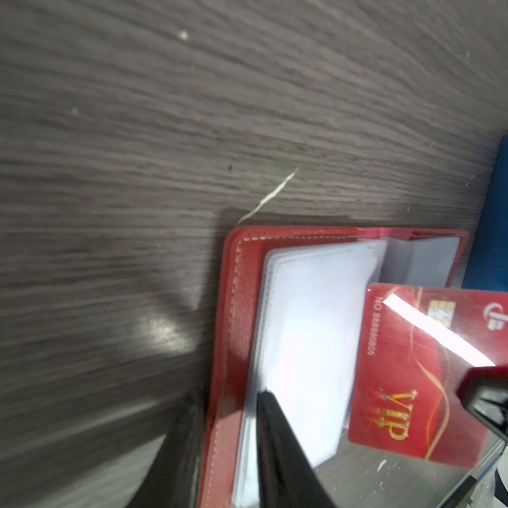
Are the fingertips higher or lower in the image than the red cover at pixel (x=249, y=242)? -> lower
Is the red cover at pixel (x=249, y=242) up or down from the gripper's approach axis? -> up
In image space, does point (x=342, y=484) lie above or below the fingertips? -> below
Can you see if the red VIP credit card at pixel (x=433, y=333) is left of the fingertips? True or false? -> false
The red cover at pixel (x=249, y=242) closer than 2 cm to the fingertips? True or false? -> false
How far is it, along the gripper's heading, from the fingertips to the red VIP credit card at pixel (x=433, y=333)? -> 0.9 in
